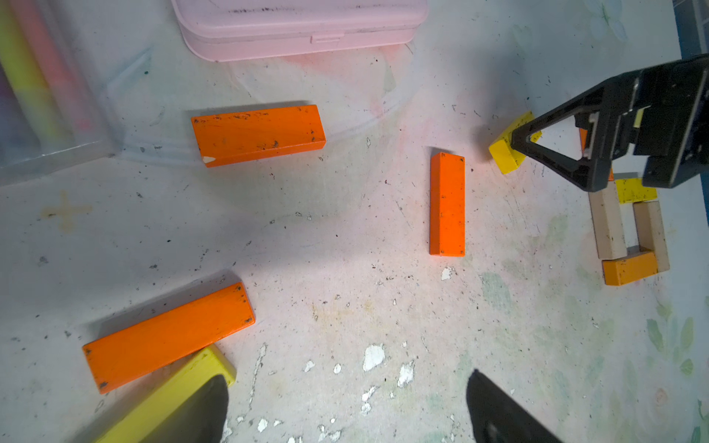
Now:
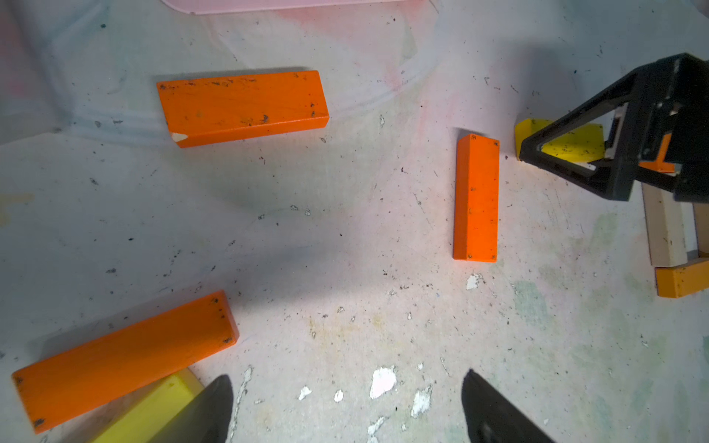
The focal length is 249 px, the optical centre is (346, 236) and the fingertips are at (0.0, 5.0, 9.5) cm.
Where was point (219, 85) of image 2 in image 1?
[240, 118]
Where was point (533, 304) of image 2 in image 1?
[498, 292]
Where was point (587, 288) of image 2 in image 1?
[544, 278]
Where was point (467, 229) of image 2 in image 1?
[440, 229]
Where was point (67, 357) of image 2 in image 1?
[122, 334]
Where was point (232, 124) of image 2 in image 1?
[249, 148]
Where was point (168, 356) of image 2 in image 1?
[202, 333]
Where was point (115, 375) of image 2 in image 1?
[160, 348]
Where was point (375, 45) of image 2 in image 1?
[362, 81]
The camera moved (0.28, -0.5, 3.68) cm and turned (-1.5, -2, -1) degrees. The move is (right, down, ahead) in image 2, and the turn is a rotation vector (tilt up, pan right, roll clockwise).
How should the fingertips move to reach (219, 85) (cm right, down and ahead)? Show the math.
Same point in image 1: (240, 118)
Lens distortion: small
Corrected for the turn = (240, 118) rotated by (1.5, 2, 1) degrees = (251, 110)
Shift in x = 251 - 219 = 32 px
Pixels from centre = 251 - 346 = -95 px
Depth = (focal length * move right - pixels from centre * move ahead) / shift = (249 * 0.28 - (-95) * 3.68) / 32 = (69.72 - (-349.6)) / 32 = 419.32 / 32 = 13.1 cm
Right of the camera: about -6.7 cm
Down from the camera: about -7.5 cm
From the fingertips = (right, down, depth) - fingertips = (-6.7, -7.5, 13.1) - (0.0, 5.0, 9.5) = (-6.7, -12.5, 3.6) cm
Between the fingers? no
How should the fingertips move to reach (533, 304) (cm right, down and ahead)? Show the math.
Same point in image 1: (498, 292)
Lens distortion: small
Corrected for the turn = (498, 292) rotated by (1.5, 2, 1) degrees = (508, 289)
Shift in x = 508 - 533 = -25 px
Pixels from centre = 508 - 346 = 162 px
Depth = (focal length * move right - pixels from centre * move ahead) / shift = (249 * 0.28 - 162 * 3.68) / (-25) = (69.72 - 596.16) / (-25) = -526.44 / (-25) = 21.1 cm
Right of the camera: about 15.9 cm
Down from the camera: about 5.3 cm
From the fingertips = (right, down, depth) - fingertips = (15.9, 5.3, 21.1) - (0.0, 5.0, 9.5) = (15.9, 0.3, 11.6) cm
Between the fingers? no
